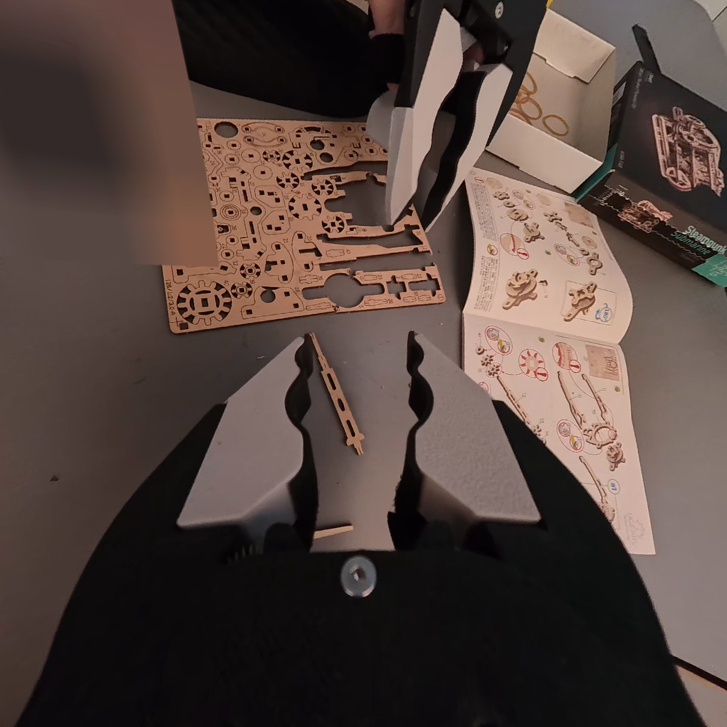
Tell me whether the spot at (334, 15) is closer to the camera than the spot at (83, 334). (yes/no)
no
Between the spot at (672, 106) and the spot at (389, 331), which is further from where the shot was taken?
the spot at (672, 106)
how far away is the spot at (460, 234) from the camera in this shot
roughly 25.0 centimeters
